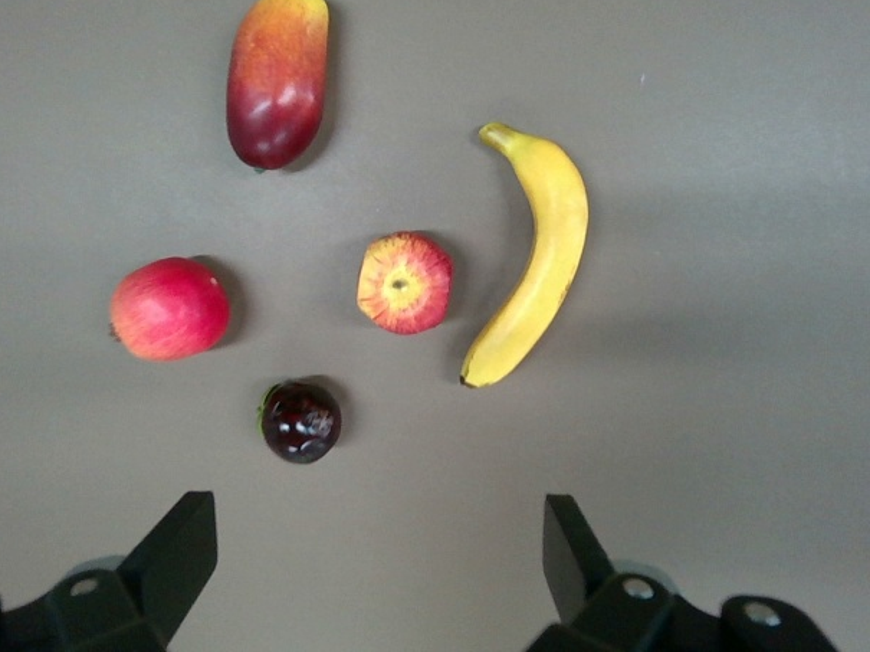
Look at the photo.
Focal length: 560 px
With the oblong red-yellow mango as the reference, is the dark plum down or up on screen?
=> down
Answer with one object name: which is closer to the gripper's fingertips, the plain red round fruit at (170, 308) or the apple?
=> the apple
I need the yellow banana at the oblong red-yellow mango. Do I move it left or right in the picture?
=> left
